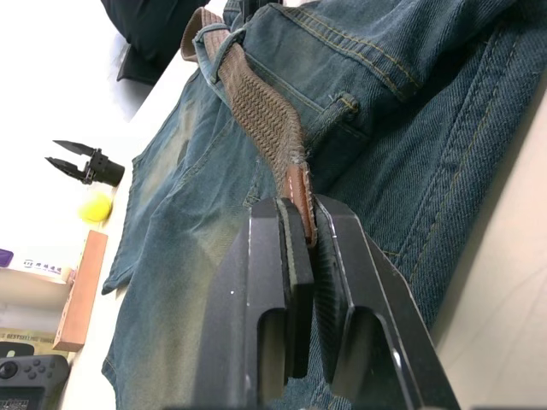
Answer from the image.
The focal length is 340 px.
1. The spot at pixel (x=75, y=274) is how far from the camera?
0.540 meters
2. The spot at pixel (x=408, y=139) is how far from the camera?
0.160 meters
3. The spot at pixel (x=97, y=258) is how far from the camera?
0.570 meters
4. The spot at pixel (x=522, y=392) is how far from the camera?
0.105 meters
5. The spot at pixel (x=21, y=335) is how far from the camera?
0.504 meters
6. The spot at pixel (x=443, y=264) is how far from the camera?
0.130 meters
